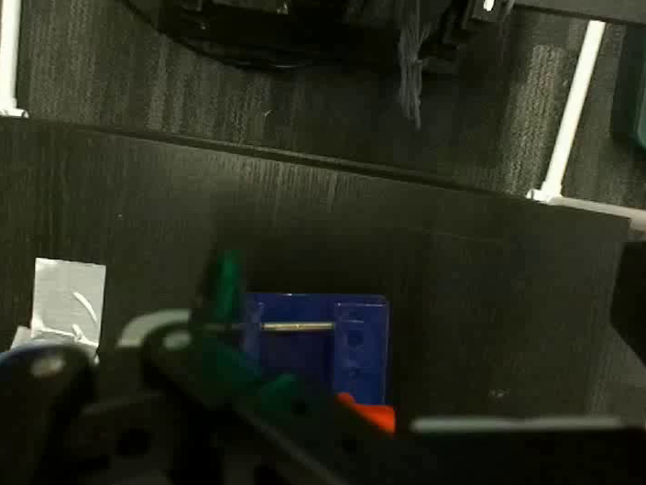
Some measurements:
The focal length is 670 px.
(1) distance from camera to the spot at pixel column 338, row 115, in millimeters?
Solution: Roughly 1270 mm from the viewpoint.
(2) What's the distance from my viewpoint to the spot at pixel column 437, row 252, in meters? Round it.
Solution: About 0.50 m from the camera.
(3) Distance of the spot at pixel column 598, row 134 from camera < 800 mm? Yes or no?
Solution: No
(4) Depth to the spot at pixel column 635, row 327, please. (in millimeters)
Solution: It's roughly 146 mm from the lens.
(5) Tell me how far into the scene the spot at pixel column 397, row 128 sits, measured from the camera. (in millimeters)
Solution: The spot at pixel column 397, row 128 sits about 1275 mm away.
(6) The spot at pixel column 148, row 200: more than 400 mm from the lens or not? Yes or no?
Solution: Yes
